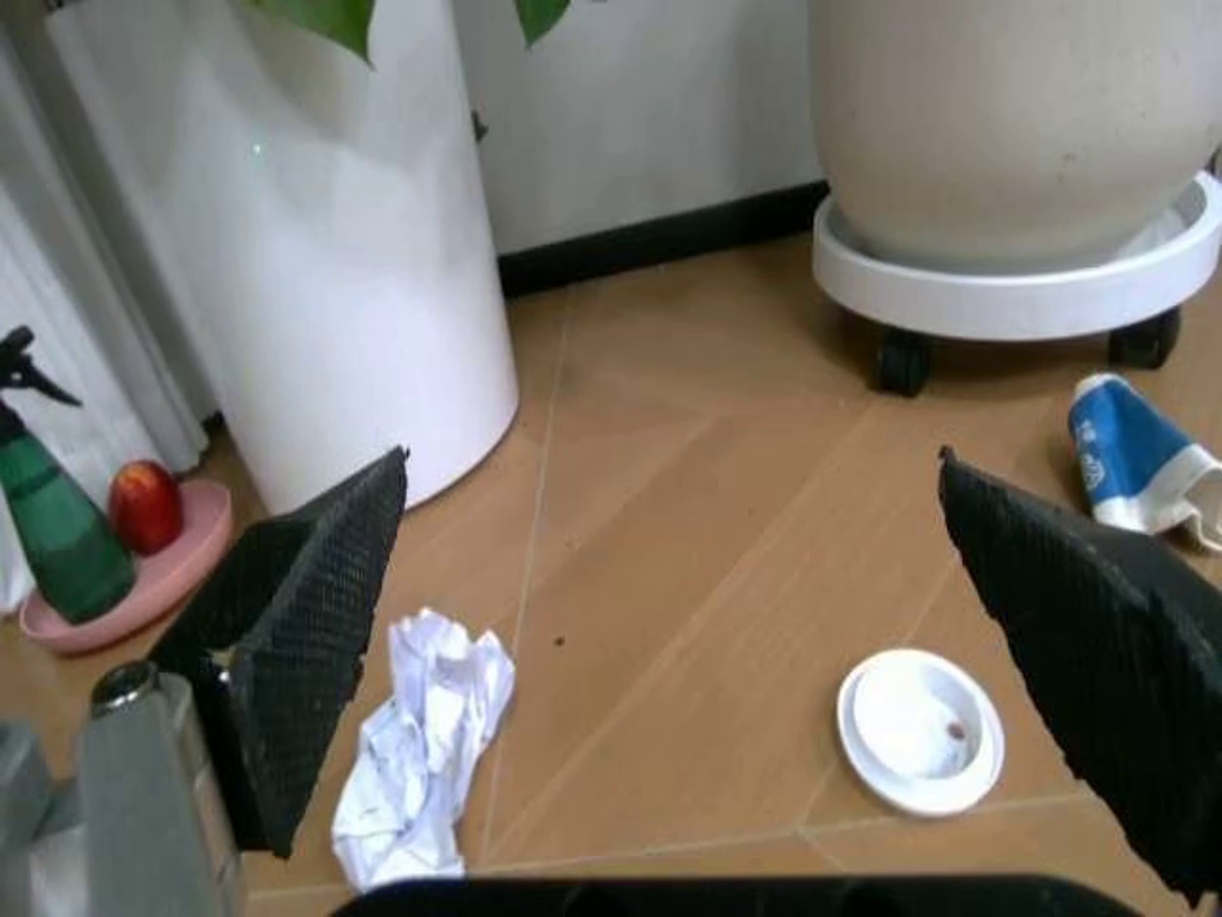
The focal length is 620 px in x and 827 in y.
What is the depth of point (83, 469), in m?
0.699
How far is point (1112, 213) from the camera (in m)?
0.541
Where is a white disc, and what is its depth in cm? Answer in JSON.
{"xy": [921, 726], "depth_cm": 39.4}
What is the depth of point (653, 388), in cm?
78.4
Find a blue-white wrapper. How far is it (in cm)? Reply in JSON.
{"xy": [1140, 461], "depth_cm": 47.5}
